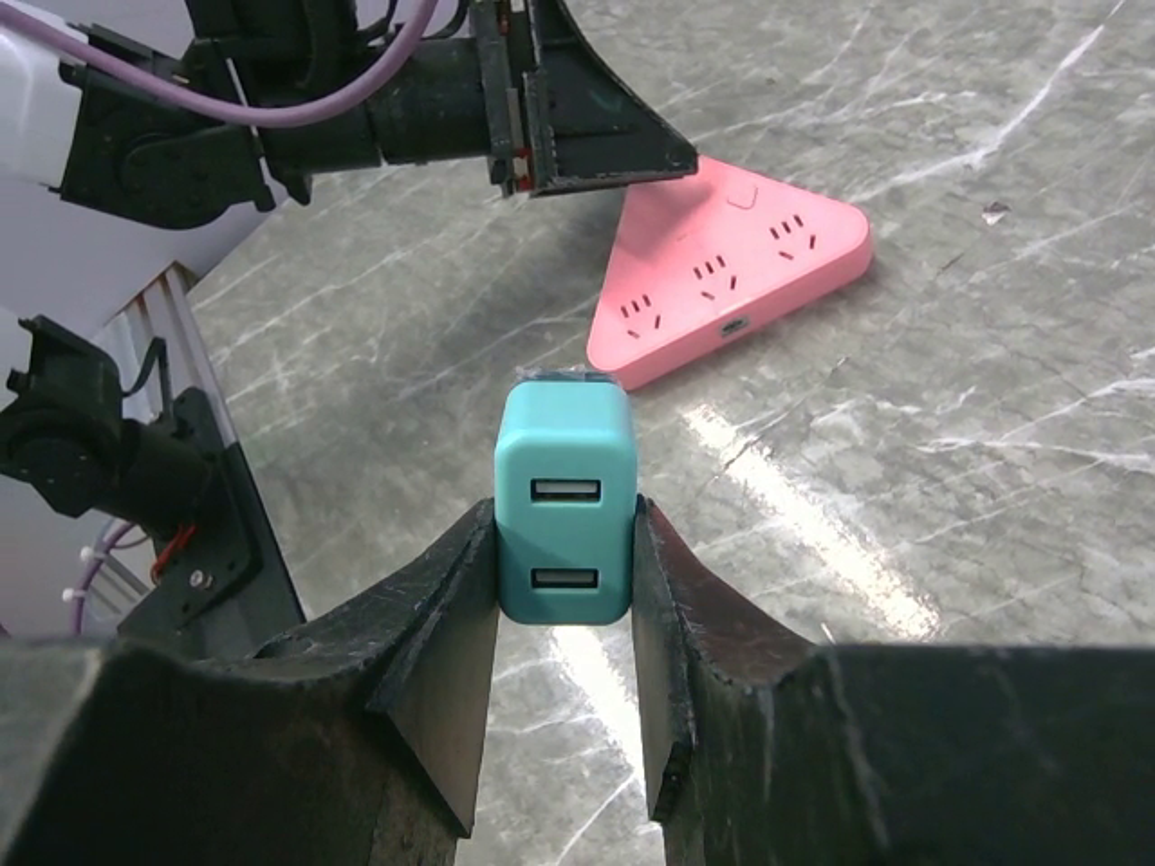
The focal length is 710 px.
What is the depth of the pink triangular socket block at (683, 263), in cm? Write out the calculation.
True size ≈ 12.2 cm
Edge pixels: (598, 304), (821, 197)
Size in the image = sqrt((821 - 598)^2 + (304 - 197)^2) = 247 px
Depth = focal length * true size / size in the image = 710 * 12.2 / 247 = 35.1 cm
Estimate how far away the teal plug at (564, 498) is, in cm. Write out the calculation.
True size ≈ 2.5 cm
Edge pixels: (495, 498), (636, 498)
Size in the image = 636 - 495 = 141 px
Depth = focal length * true size / size in the image = 710 * 2.5 / 141 = 12.6 cm
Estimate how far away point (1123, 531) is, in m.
0.262
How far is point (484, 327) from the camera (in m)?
0.459
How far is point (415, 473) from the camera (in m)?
0.428
